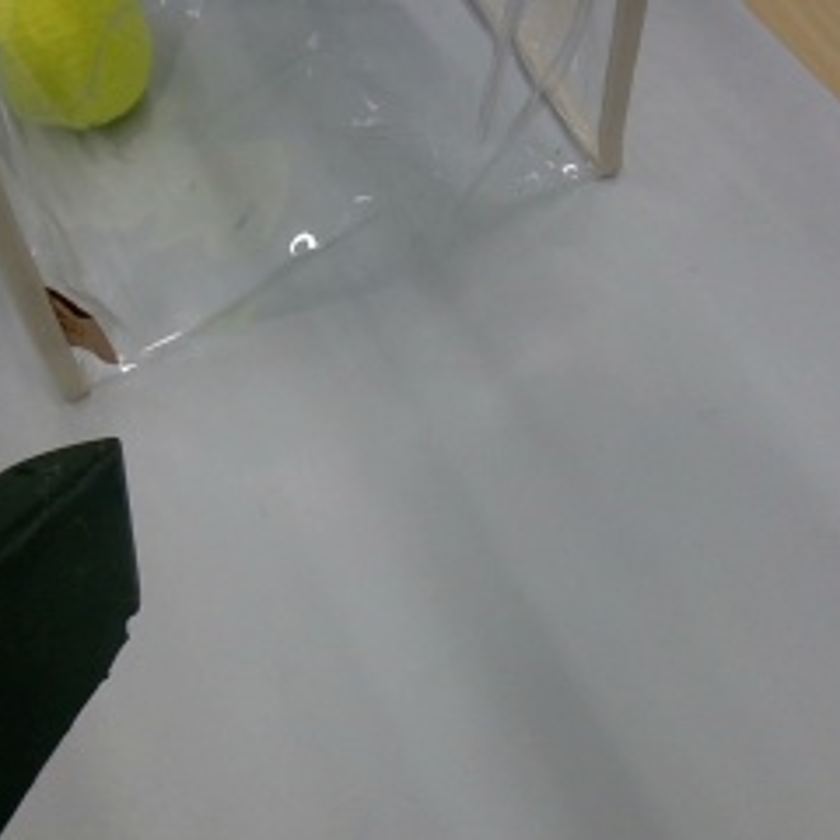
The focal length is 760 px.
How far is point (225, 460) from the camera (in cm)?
26.9
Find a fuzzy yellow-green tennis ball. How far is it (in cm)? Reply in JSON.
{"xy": [75, 43], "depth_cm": 28.6}
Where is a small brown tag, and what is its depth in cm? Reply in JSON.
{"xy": [85, 334], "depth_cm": 24.5}
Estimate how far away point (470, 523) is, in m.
0.26
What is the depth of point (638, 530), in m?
0.26
